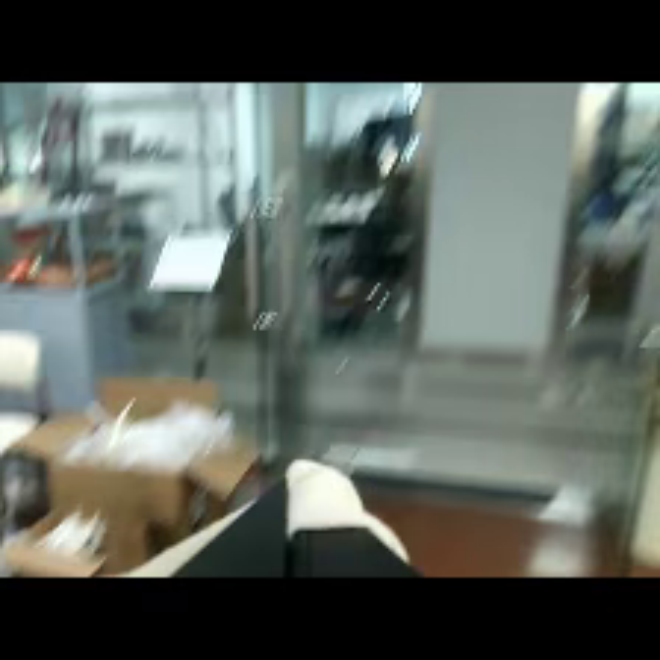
### Looking at this photo, what's the depth of the point at (219, 549)?
Options: 297 mm | 615 mm | 69 mm | 143 mm
143 mm

